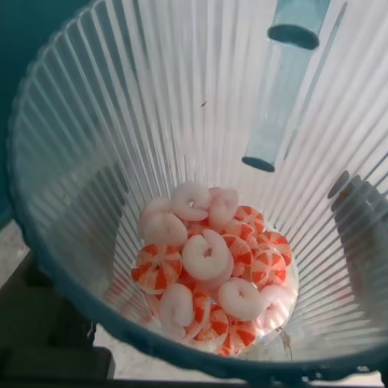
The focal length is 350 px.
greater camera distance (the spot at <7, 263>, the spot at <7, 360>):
The spot at <7, 263>
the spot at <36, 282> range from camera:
8 centimetres
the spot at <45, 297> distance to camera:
8 centimetres
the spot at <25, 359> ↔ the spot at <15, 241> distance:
16 centimetres
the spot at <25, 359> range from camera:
6 centimetres
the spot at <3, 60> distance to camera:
17 centimetres
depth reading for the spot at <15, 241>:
21 centimetres
